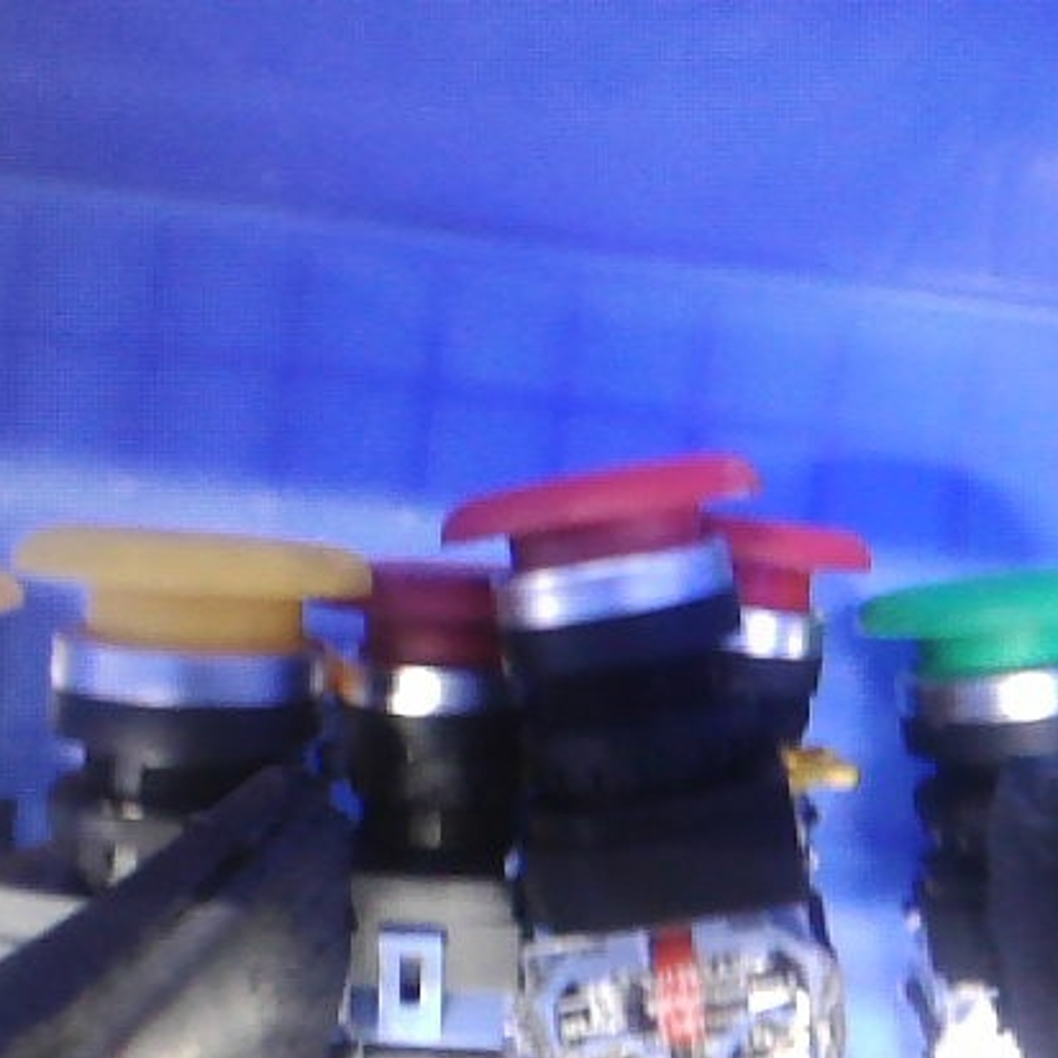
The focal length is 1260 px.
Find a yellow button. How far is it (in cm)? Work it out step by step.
Location: (170, 587)
Opposite edges: (188, 650), (195, 534)
Apparent span = sqrt((195 - 188)^2 + (650 - 534)^2) = 116 px
Real span: about 1.3 cm
Distance from the camera = focal length * real span / apparent span = 1260 * 1.3 / 116 = 14.1 cm
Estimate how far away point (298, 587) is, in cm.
14.1
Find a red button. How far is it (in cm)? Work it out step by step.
Location: (626, 511)
Opposite edges: (444, 540), (758, 489)
Apparent span = sqrt((758 - 444)^2 + (540 - 489)^2) = 318 px
Real span: about 3.4 cm
Distance from the camera = focal length * real span / apparent span = 1260 * 3.4 / 318 = 13.5 cm
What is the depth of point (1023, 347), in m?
0.191
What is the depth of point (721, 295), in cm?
19.1
